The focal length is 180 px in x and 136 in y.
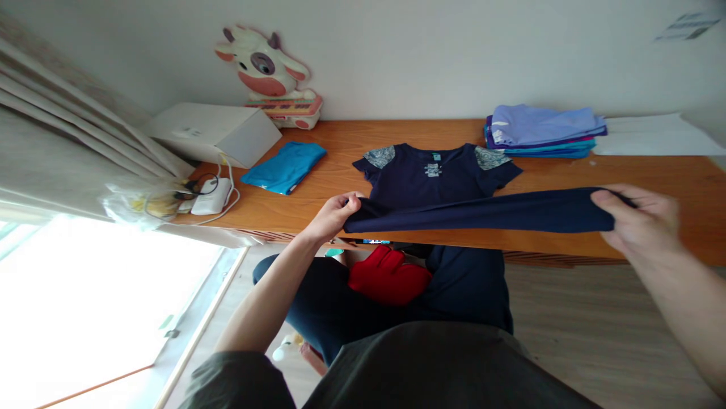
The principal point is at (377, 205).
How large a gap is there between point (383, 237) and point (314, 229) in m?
0.19

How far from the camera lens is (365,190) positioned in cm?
49.3

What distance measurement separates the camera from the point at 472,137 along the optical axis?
0.58 metres

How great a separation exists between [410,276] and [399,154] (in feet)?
1.70

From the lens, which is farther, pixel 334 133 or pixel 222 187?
pixel 334 133

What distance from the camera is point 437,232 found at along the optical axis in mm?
391

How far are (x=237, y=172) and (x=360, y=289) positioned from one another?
0.64m

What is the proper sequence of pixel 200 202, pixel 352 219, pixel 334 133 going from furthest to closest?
1. pixel 334 133
2. pixel 200 202
3. pixel 352 219

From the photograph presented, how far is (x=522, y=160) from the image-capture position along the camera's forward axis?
0.50m

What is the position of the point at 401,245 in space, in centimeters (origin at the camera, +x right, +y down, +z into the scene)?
(9.5, 20.4, 68.4)

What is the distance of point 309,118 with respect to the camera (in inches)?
23.97

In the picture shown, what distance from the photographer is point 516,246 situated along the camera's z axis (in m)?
0.39

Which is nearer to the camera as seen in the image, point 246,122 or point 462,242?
point 462,242

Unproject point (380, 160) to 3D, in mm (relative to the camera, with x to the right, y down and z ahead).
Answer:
(12, -184, 542)

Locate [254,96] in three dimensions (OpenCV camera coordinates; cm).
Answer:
(-42.3, -50.2, 60.9)

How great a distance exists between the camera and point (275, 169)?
55.0 centimetres

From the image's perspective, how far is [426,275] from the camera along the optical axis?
1.900 ft

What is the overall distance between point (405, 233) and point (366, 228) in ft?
0.50

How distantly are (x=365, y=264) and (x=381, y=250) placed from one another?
0.301 ft

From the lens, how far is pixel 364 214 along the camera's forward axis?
0.903 ft

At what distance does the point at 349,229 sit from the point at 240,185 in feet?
1.62

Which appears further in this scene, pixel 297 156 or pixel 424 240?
pixel 297 156

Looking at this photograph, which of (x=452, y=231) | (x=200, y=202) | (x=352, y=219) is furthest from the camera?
(x=200, y=202)
